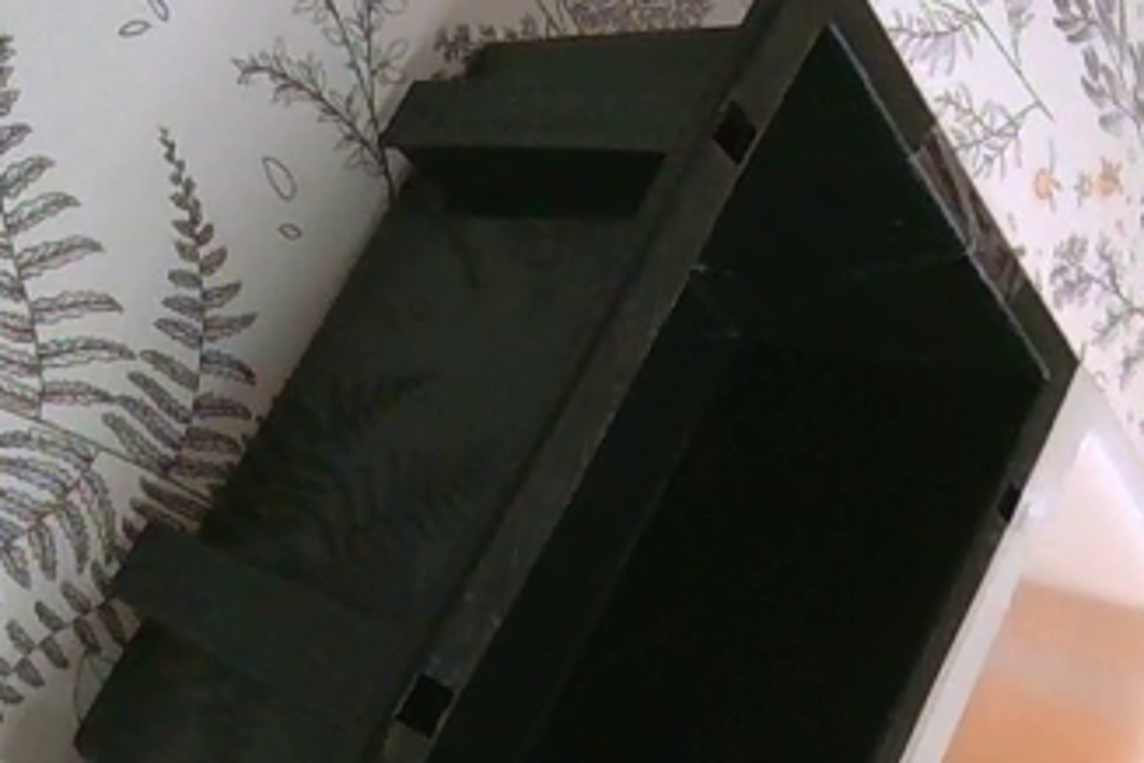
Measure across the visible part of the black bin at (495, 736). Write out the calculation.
Real span: about 12.9 cm
Opposite edges: (294, 382), (937, 668)
Apparent span = sqrt((937 - 294)^2 + (668 - 382)^2) = 704 px
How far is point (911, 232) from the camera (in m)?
0.241
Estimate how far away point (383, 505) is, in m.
0.206
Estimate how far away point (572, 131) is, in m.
0.209
